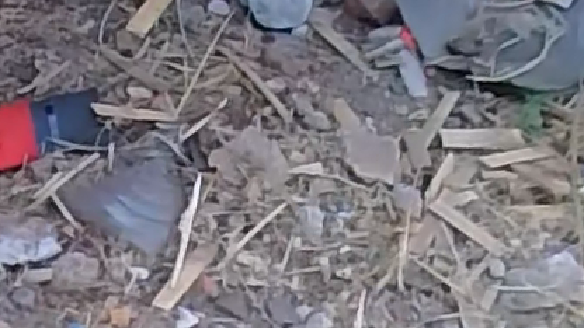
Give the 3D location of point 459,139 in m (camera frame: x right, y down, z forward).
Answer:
(0.137, -0.021, 0.709)

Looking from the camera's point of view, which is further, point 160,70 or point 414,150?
point 160,70

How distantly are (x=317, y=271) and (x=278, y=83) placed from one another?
0.202 metres

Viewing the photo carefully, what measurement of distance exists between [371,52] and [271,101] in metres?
0.114

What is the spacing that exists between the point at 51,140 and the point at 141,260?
134 mm

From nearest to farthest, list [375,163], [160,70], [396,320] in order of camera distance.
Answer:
[396,320]
[375,163]
[160,70]

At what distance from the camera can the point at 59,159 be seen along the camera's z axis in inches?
26.60

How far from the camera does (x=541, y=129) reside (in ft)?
2.373

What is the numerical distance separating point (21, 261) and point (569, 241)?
0.395m

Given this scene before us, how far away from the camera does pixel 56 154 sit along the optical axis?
2.222ft

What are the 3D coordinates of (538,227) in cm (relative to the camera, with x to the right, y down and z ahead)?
(18.2, 4.6, 64.8)

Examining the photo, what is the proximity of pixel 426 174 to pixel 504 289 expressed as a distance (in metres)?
0.111

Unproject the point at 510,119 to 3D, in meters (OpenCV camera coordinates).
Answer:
(0.185, -0.038, 0.733)

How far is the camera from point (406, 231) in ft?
2.064

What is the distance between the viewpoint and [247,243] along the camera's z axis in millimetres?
640

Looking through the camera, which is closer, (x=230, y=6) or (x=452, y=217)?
(x=452, y=217)

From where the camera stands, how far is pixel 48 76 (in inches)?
30.63

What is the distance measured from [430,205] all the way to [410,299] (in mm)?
74

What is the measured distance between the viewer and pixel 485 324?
1.931 ft

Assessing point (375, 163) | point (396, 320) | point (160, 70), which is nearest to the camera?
point (396, 320)

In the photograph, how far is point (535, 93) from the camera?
738 mm

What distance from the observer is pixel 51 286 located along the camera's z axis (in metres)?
0.607

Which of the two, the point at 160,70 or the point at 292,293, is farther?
the point at 160,70
